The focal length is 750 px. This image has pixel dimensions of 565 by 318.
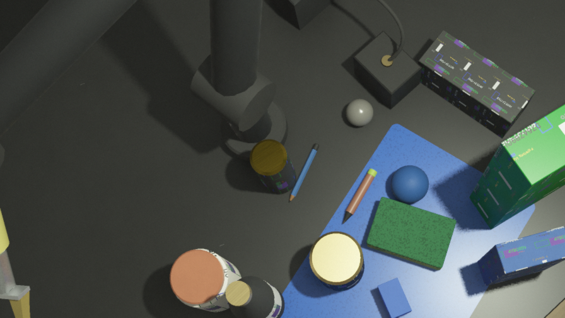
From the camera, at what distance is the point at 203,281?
100.9 centimetres

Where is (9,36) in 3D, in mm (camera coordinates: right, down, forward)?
(-473, -213, 1299)

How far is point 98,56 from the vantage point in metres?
1.268

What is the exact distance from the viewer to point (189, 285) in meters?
1.010

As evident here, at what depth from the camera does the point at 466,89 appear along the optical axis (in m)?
1.093

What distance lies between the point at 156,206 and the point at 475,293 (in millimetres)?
507

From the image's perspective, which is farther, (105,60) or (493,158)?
(105,60)

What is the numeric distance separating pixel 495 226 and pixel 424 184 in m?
0.122

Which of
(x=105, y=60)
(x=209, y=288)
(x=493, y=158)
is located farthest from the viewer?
(x=105, y=60)

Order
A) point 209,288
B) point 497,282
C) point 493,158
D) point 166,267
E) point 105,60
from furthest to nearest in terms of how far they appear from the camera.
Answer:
point 105,60 → point 166,267 → point 497,282 → point 209,288 → point 493,158

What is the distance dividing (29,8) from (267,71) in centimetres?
44.3

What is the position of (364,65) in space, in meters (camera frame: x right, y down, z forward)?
(0.123, -0.140, 1.128)

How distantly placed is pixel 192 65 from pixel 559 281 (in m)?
0.663

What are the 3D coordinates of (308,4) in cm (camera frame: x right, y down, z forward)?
(4.1, -24.3, 118.0)

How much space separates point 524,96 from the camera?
42.50 inches

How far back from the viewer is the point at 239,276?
3.686ft

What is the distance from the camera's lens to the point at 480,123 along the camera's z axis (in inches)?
45.50

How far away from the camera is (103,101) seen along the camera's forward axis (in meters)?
1.247

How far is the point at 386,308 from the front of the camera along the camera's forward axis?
3.560 feet

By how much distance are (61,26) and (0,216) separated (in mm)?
272

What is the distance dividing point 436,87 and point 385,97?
0.081 meters

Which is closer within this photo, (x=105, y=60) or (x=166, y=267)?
(x=166, y=267)

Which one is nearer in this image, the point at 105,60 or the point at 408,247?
the point at 408,247
